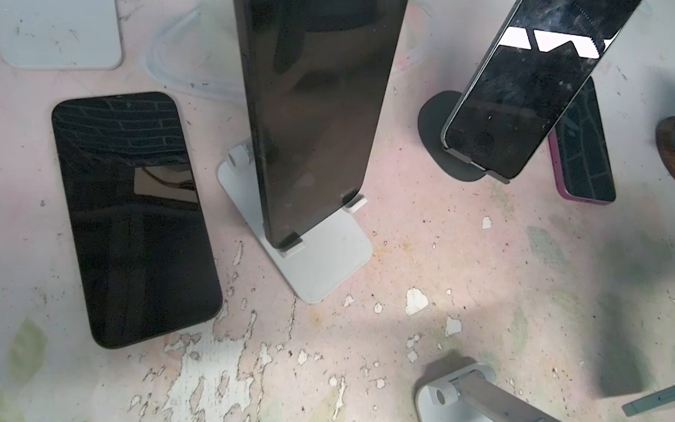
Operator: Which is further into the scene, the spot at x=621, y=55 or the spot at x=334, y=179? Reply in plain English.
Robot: The spot at x=621, y=55 is further.
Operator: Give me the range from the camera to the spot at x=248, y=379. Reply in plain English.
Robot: Its depth is about 213 mm.
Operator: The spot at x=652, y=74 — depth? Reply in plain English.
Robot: Roughly 472 mm from the viewpoint.
